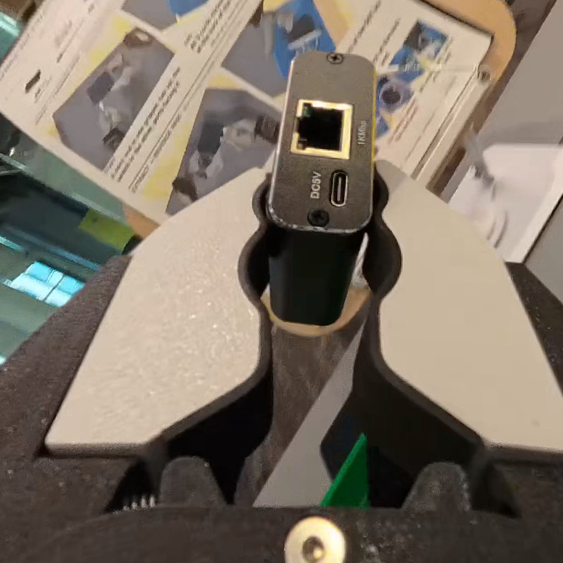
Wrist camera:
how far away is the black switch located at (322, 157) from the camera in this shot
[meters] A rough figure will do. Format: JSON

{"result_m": 0.10}

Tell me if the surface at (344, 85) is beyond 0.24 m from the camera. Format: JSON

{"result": false}

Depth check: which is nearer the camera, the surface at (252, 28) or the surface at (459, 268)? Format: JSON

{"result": "surface at (459, 268)"}

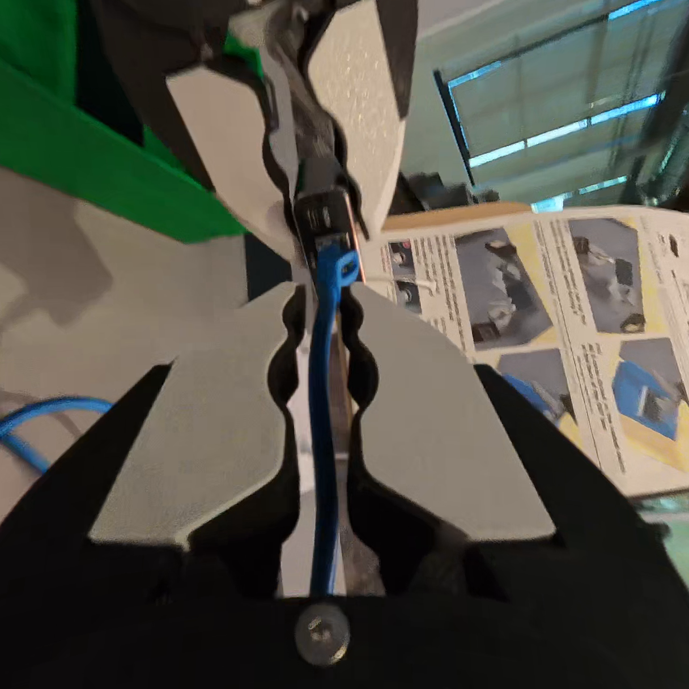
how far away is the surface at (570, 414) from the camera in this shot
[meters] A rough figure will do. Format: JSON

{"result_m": 0.44}

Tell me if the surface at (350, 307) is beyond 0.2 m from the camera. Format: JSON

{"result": false}

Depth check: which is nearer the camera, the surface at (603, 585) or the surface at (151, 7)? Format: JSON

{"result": "surface at (603, 585)"}

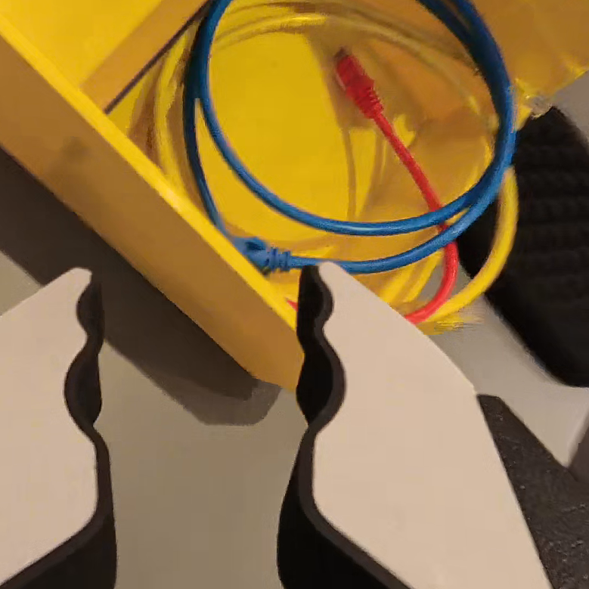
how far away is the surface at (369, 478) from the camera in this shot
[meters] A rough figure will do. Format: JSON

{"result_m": 0.08}

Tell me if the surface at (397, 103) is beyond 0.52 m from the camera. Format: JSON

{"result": false}

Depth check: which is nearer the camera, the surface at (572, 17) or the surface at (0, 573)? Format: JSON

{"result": "surface at (0, 573)"}

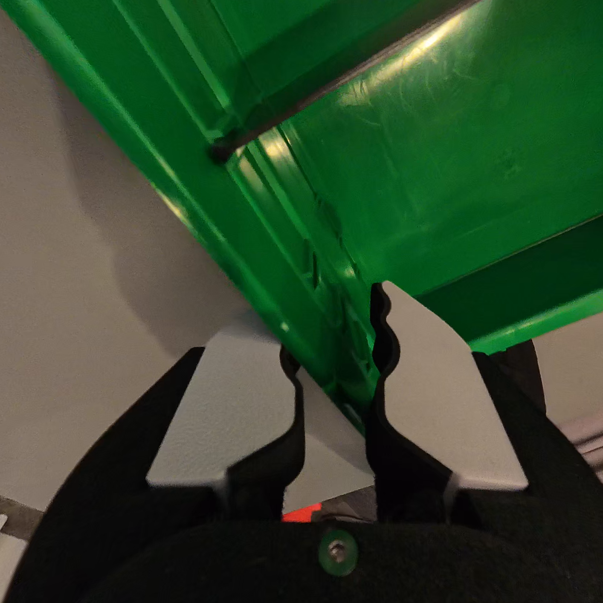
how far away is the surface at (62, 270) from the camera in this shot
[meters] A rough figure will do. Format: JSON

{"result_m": 0.20}

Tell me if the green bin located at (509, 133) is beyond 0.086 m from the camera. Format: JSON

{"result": true}

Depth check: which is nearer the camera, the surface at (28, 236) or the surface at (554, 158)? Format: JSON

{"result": "surface at (554, 158)"}

